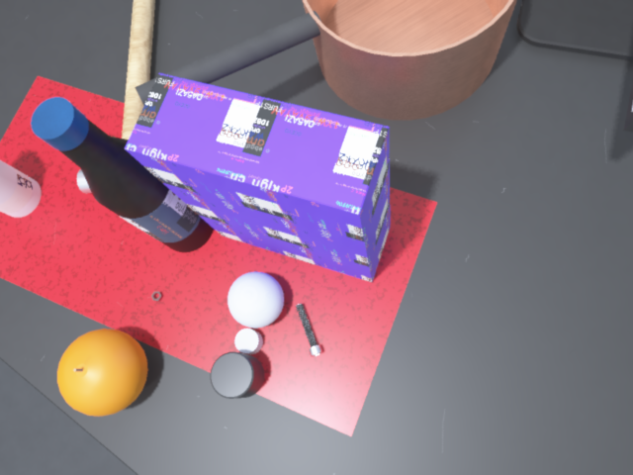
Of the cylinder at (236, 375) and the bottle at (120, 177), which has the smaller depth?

bottle

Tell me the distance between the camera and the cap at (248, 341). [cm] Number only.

48.5

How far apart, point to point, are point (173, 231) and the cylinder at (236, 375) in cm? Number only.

14.3

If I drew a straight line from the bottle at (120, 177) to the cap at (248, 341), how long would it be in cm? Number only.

19.4

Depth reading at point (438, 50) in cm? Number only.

43.1

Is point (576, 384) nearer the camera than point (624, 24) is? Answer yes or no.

yes

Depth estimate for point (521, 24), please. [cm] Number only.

54.5

